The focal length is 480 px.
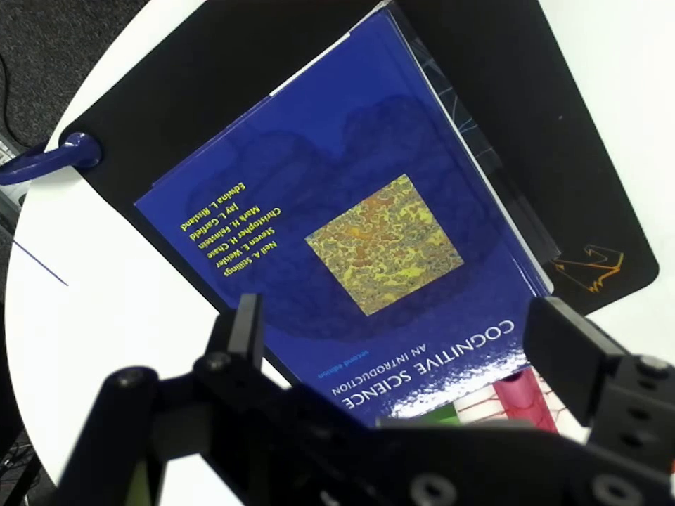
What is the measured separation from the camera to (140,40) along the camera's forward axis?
1.180 feet

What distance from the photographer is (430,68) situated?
0.335m

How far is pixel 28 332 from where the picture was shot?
1.617ft

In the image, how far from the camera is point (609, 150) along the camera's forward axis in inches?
16.50

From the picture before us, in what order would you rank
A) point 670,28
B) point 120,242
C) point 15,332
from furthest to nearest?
point 15,332 > point 120,242 > point 670,28

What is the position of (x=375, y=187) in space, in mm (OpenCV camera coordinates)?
(22, -39, 294)

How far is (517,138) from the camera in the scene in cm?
40.8

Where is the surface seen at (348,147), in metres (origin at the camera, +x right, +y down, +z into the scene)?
(0.006, -0.061, 0.282)

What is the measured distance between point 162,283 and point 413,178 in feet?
0.956

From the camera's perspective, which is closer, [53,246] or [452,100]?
[452,100]

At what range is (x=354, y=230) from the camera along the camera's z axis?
0.307 m

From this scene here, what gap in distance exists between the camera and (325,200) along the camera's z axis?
0.974ft

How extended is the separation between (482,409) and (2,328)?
135.2 centimetres

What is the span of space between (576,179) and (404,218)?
0.209m

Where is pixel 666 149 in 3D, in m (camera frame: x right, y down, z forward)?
(0.270, -0.086, 0.421)

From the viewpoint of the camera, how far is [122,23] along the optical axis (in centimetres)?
101.8

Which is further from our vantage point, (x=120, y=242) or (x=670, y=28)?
(x=120, y=242)

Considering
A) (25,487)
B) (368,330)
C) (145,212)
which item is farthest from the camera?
(25,487)

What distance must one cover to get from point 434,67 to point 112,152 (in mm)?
269

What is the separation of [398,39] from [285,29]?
0.135 metres

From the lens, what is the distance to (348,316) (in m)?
0.338

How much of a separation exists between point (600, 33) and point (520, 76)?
0.061 m
